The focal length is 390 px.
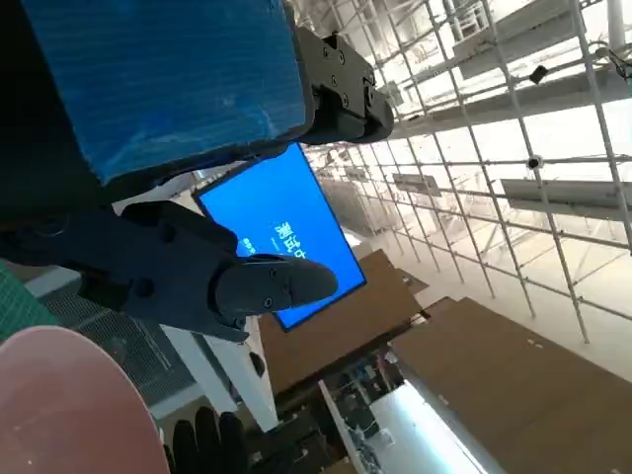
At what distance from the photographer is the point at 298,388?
134.22 inches

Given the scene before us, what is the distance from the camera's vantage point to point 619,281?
118.82 inches

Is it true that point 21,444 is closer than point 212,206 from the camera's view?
Yes

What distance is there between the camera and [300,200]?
1.256m

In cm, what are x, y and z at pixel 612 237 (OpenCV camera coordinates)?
(236.0, -1.6, 303.6)

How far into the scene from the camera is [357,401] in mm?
3424

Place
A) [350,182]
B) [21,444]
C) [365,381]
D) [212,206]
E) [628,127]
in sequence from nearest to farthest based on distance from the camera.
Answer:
1. [21,444]
2. [212,206]
3. [628,127]
4. [365,381]
5. [350,182]

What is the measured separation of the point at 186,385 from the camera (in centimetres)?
130.7

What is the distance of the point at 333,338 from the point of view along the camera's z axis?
364.3 cm

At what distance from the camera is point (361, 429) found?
10.301ft

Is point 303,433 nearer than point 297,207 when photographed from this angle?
No

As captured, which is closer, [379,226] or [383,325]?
[383,325]

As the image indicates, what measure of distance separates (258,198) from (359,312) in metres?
2.809

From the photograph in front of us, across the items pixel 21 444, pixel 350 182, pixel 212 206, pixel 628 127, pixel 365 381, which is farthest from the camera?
pixel 350 182

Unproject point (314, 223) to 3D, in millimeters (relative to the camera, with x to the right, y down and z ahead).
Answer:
(-1, -53, 1285)

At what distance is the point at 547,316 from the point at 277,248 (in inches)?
124.47

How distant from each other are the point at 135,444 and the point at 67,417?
2.51 inches

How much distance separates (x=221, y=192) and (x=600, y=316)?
3390 millimetres

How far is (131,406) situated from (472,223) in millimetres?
4630

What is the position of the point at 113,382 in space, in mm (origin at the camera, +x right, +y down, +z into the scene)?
(-181, 129, 345)

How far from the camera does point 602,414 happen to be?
231.2cm

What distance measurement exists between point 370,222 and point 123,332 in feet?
16.621

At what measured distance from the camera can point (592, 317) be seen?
10.478ft
